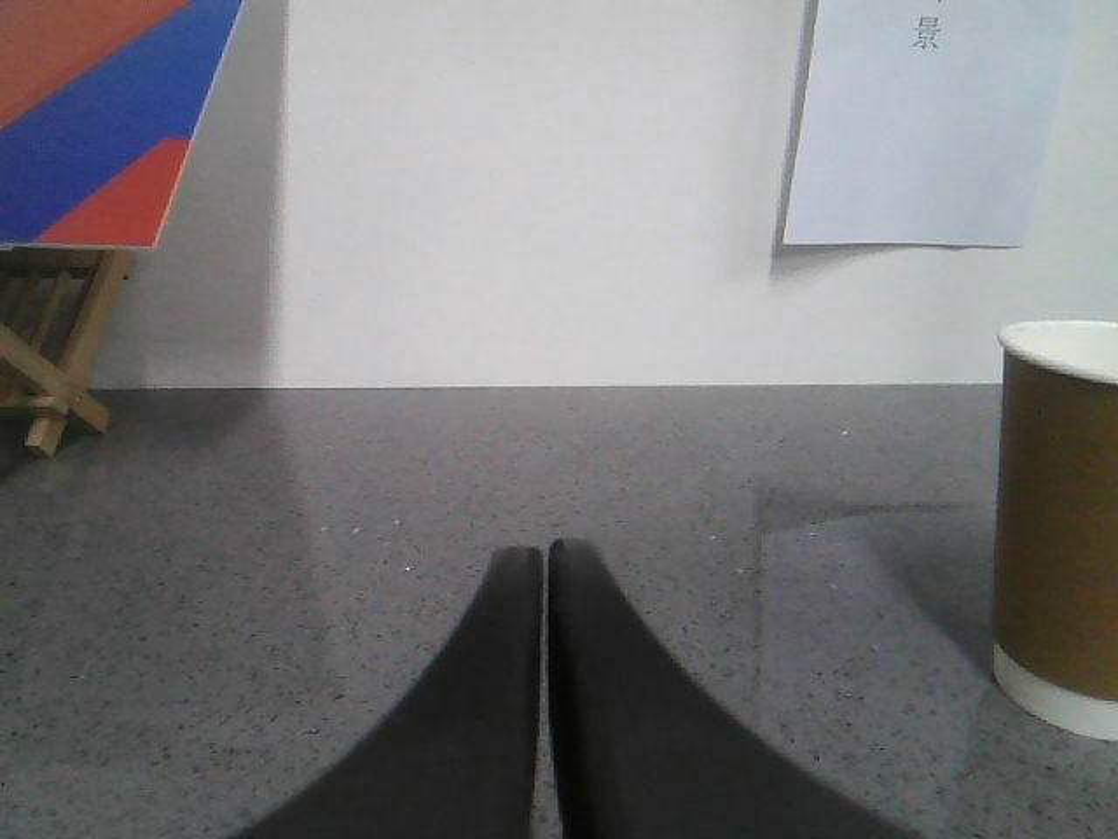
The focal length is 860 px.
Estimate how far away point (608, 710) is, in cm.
7.7
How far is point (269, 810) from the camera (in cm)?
26.7
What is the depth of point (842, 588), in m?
0.390
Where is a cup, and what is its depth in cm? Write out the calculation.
Pixel: (1059, 523)
Endpoints: (1055, 320), (1055, 726)
Size in the image = 726 - 320 = 406 px
Actual size: about 14.7 cm
Distance = focal length * actual size / size in the image = 860 * 14.7 / 406 = 31.1 cm
